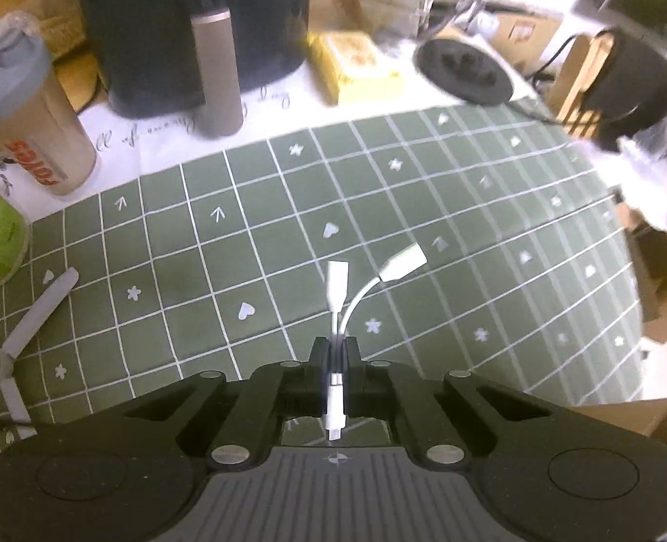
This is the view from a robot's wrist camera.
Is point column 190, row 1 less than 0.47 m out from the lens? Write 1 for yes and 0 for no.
1
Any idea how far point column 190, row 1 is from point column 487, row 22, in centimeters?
71.1
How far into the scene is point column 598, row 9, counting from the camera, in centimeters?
67.5
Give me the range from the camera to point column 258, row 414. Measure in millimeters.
73
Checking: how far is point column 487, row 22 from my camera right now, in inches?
25.0
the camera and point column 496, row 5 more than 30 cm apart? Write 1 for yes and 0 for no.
1
